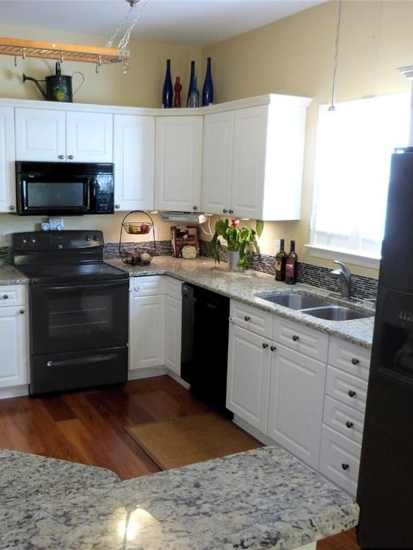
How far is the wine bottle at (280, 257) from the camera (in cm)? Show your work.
Edges: (282, 238), (278, 281)
Real size ≈ 31.1 cm
Apparent size = √((282 − 278)² + (281 − 238)²) = 43 px
Focal length ≈ 530 px
Depth = focal length × real size / apparent size = 530 × 31.1 / 43 = 383.3 cm
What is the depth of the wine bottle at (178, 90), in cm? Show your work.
Edges: (177, 76), (177, 108)
Real size ≈ 26.3 cm
Apparent size = 108 − 76 = 32 px
Depth = focal length × real size / apparent size = 530 × 26.3 / 32 = 435.6 cm
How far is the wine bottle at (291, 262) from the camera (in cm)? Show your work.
Edges: (292, 240), (291, 284)
Real size ≈ 31.4 cm
Apparent size = √((292 − 291)² + (284 − 240)²) = 44 px
Depth = focal length × real size / apparent size = 530 × 31.4 / 44 = 378.2 cm
